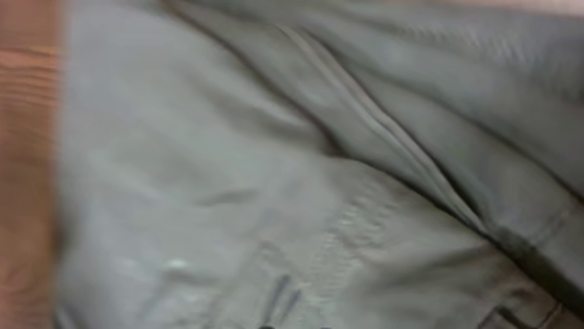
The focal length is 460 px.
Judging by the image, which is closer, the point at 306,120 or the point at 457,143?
the point at 457,143

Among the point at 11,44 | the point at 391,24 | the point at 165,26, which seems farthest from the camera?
the point at 11,44

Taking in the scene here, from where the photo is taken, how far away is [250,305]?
195 mm

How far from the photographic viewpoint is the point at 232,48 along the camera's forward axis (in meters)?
0.205

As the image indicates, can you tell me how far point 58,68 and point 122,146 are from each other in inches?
3.32

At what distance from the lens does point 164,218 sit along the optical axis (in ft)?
0.751

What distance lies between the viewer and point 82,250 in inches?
10.50

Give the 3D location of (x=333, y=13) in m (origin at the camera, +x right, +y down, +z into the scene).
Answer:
(0.016, -0.058, 0.179)

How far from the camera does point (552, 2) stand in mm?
139

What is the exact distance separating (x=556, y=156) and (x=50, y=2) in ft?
0.947

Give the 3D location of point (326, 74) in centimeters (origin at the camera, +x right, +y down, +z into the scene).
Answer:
(1.3, -3.4, 17.6)

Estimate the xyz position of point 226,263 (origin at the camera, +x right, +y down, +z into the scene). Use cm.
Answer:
(-2.9, 4.4, 20.4)

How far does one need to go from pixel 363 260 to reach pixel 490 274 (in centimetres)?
4.3

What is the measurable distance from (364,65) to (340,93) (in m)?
0.014

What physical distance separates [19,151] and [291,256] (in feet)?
0.814

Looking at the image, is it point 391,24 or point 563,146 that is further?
point 391,24

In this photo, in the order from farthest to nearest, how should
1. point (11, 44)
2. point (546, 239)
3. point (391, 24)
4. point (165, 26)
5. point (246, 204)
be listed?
point (11, 44), point (165, 26), point (246, 204), point (391, 24), point (546, 239)

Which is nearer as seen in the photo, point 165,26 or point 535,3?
point 535,3

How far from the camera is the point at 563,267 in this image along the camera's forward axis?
133 millimetres

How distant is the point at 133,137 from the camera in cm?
24.2

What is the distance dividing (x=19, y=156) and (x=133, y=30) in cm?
16.1

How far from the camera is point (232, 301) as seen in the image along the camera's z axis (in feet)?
0.659

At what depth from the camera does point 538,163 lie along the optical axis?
0.143 m
